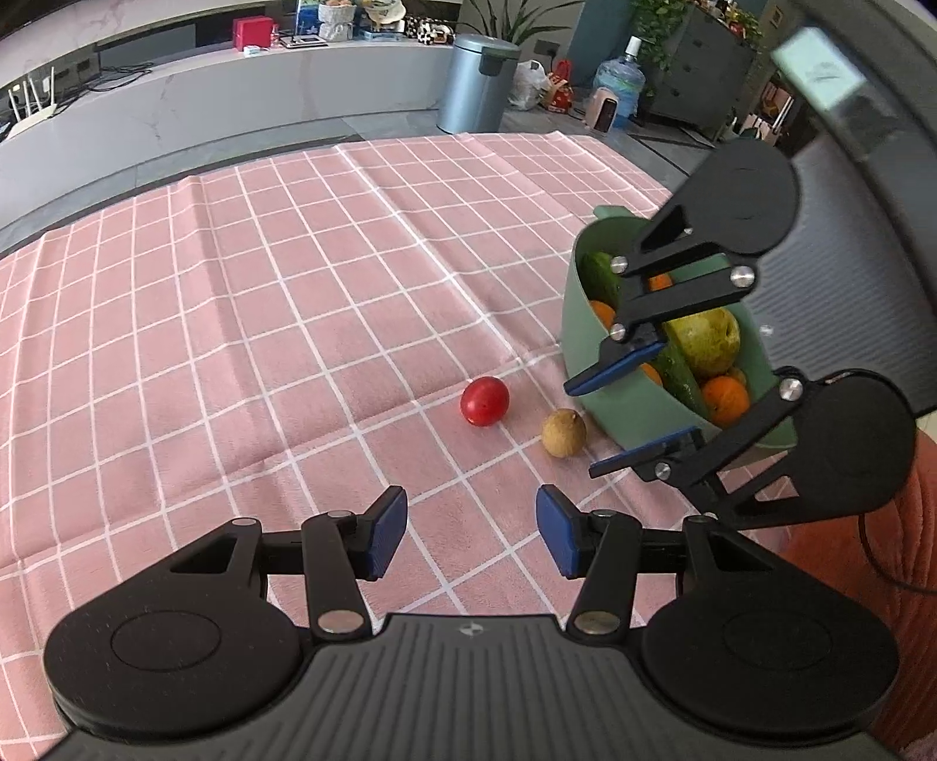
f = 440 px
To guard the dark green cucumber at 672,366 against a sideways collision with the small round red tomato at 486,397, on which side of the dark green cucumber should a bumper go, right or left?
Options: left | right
left
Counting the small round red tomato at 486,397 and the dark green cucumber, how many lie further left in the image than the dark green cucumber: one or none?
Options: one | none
one
